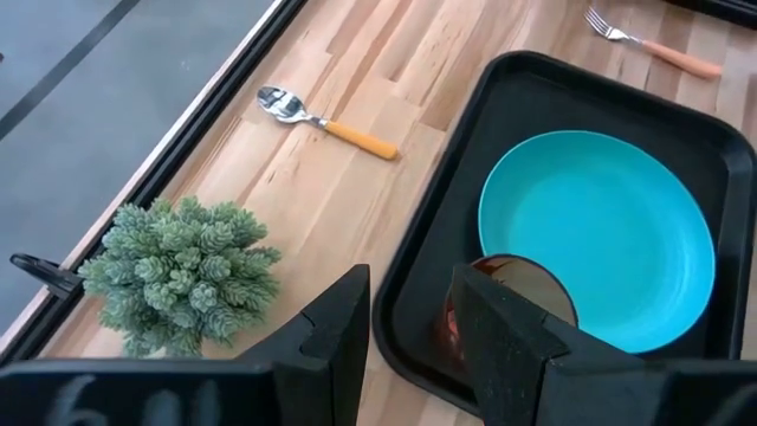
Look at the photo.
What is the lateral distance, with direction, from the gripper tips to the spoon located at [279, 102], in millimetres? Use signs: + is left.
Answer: 143
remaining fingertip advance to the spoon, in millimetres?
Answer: 419
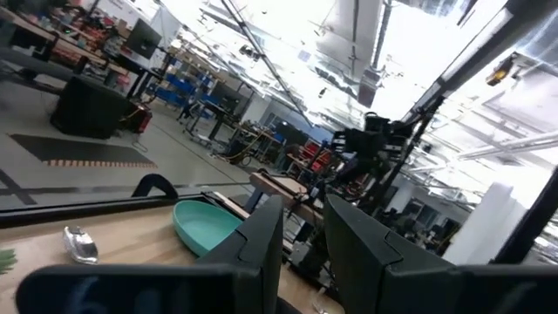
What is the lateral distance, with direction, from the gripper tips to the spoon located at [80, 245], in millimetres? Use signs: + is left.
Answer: 287
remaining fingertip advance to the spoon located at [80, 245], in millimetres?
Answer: 224
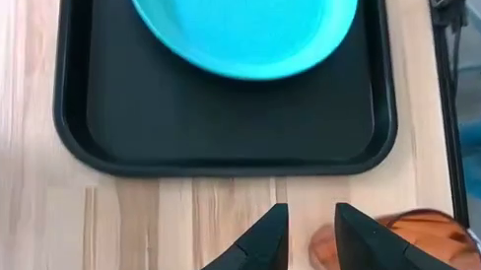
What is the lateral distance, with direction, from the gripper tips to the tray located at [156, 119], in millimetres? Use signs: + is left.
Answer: 147
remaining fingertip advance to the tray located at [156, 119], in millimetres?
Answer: 232
